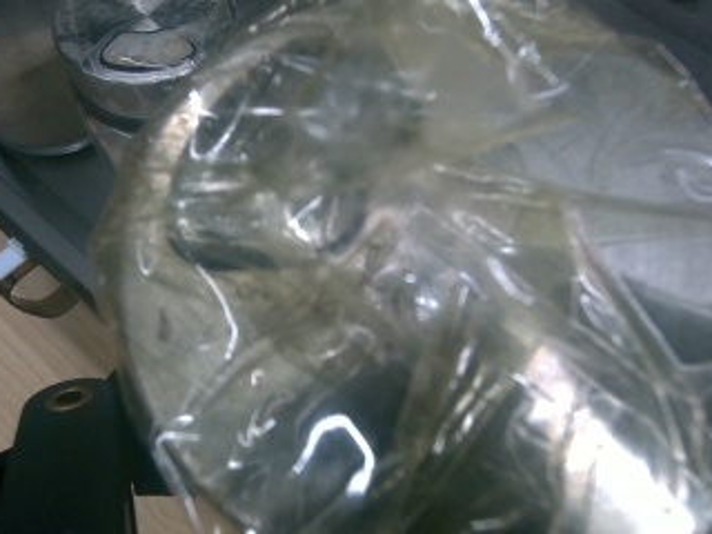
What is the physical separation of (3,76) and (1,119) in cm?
2.7

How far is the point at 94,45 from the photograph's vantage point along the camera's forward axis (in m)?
0.13

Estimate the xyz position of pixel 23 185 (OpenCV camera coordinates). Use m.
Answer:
(-0.162, -0.040, 0.227)

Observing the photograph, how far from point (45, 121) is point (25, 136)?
0.01 m

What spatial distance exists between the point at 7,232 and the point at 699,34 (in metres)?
2.00

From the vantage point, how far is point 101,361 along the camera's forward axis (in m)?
0.31

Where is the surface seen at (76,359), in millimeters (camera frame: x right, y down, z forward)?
(-184, 61, 310)

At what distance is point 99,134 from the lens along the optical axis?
15.3 centimetres

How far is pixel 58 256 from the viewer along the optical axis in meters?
0.20

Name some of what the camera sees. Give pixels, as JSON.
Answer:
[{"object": "clear jar", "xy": [443, 290]}]

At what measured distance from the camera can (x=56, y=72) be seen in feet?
0.65

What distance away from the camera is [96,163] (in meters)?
0.24

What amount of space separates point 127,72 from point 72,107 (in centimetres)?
10.6

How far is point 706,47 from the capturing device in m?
1.56

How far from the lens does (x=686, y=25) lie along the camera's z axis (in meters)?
1.60
